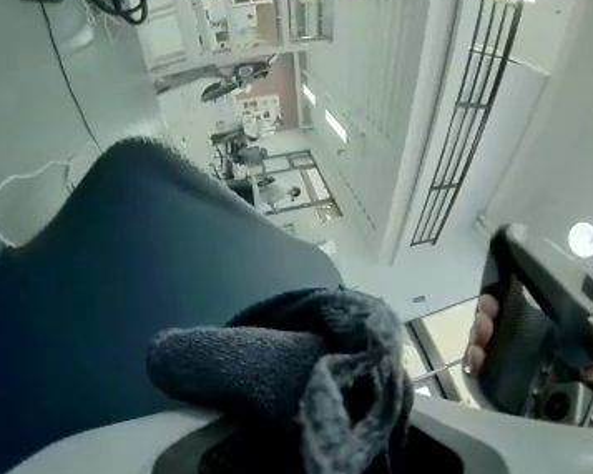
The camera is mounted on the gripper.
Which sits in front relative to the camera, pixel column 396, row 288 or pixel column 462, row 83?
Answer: pixel column 462, row 83
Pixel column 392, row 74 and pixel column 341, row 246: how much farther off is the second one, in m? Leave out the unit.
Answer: 1.65
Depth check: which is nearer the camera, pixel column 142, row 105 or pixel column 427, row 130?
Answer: pixel column 142, row 105
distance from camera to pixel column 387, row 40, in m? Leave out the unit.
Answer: 2.79
